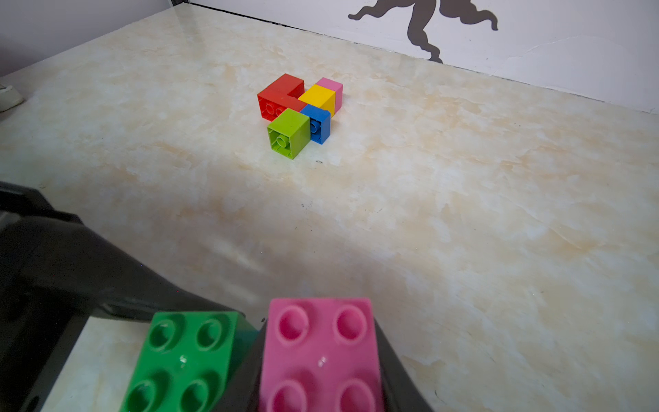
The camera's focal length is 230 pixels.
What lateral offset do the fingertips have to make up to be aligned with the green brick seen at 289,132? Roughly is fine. Something like 36 millimeters to the left.
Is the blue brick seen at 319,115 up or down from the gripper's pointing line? In the end effector's frame, pointing straight at the blue brick seen at 319,115 requires the gripper to move up.
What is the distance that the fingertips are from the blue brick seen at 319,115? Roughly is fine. The blue brick seen at 319,115 is 218 millimeters away.
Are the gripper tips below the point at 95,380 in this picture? No.
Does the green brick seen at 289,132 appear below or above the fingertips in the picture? In the picture, the green brick seen at 289,132 is above the fingertips.
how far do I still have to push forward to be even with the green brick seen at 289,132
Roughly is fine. 187 millimeters from the fingertips.
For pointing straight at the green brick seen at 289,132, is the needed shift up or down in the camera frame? Go up to aim at the green brick seen at 289,132.
